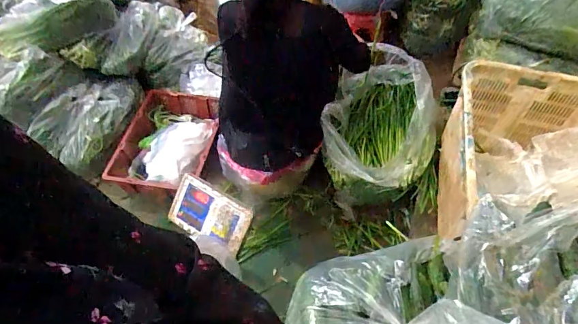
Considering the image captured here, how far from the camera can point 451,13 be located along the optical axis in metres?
1.930

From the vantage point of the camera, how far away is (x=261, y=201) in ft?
4.782

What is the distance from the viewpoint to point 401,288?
78.8 centimetres

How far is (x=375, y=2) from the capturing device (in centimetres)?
191.5

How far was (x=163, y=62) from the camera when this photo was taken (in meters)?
1.660

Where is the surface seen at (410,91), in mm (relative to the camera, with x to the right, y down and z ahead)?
(495, -287, 1579)

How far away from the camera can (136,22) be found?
1591mm

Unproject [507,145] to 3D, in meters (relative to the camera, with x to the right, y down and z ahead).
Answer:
(0.684, -0.052, 1.216)

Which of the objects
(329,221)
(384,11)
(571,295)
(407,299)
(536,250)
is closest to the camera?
(571,295)

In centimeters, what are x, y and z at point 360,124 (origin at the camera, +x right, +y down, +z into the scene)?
(27.0, -14.4, 147.4)

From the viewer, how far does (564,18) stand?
1.424 m

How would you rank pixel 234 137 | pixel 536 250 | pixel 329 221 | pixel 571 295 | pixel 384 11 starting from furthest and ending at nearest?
pixel 384 11 → pixel 329 221 → pixel 234 137 → pixel 536 250 → pixel 571 295

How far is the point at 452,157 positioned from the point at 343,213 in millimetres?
430

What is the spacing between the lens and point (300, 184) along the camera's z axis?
56.93 inches

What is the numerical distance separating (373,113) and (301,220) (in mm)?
500

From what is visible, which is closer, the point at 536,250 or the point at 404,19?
the point at 536,250

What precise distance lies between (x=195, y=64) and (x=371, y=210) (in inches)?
38.66

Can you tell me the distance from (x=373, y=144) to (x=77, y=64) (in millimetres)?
1214

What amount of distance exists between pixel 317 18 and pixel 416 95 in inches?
22.49

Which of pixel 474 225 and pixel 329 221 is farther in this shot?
pixel 329 221

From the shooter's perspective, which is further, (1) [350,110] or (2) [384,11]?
(2) [384,11]

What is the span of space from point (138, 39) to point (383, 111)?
1.047 meters

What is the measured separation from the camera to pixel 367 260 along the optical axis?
32.79 inches
